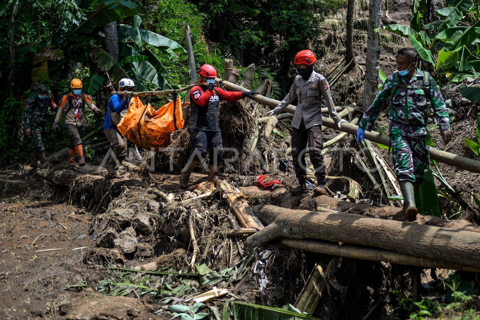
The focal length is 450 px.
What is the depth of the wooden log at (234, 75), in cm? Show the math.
Endpoints: (235, 67), (231, 82)
True size ≈ 30.9 cm
Apparent size = √((235 - 231)² + (82 - 67)²) = 16 px
Distance = focal length · true size / apparent size = 450 · 30.9 / 16 = 869.1 cm
